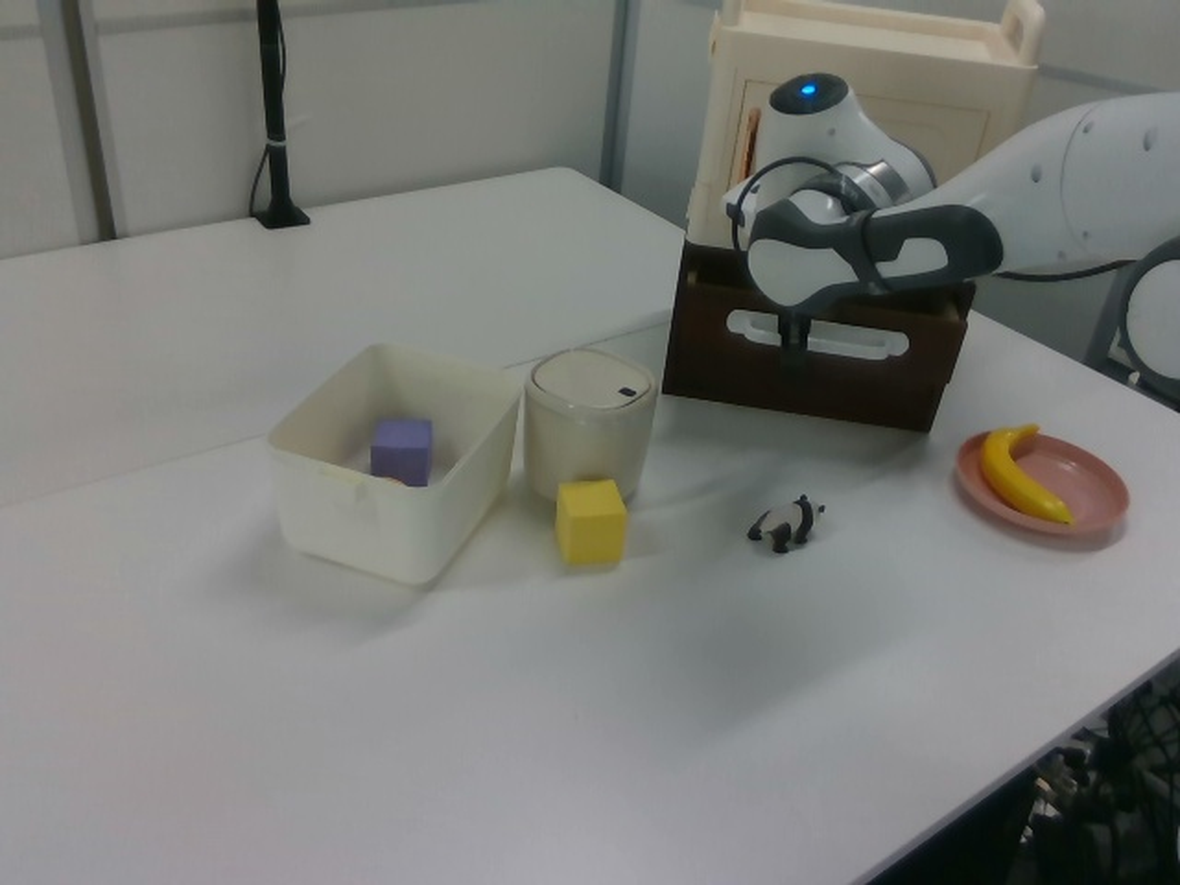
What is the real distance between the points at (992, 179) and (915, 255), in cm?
7.8
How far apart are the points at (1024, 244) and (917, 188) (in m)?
0.190
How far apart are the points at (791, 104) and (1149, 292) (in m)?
0.418
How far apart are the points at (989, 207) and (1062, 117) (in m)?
0.075
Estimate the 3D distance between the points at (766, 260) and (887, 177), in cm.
12.5
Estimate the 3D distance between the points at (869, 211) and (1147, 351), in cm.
33.7
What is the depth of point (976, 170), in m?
0.805
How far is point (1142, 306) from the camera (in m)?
0.649
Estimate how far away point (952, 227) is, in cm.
80.2
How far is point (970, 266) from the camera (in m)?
0.812
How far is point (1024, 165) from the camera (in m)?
0.771
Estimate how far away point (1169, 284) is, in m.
0.630
